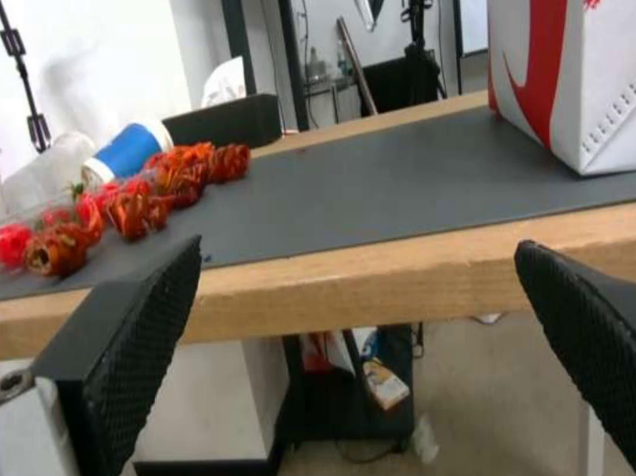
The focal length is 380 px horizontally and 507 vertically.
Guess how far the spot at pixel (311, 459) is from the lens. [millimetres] Approximately 1165 millimetres.
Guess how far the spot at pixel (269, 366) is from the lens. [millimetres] Approximately 1223 millimetres.
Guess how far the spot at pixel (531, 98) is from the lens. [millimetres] Approximately 264 millimetres.
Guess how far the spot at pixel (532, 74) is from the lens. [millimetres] Approximately 259 millimetres.
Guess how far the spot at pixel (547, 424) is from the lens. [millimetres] Approximately 1066 millimetres.
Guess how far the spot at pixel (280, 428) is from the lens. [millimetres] Approximately 1203 millimetres.
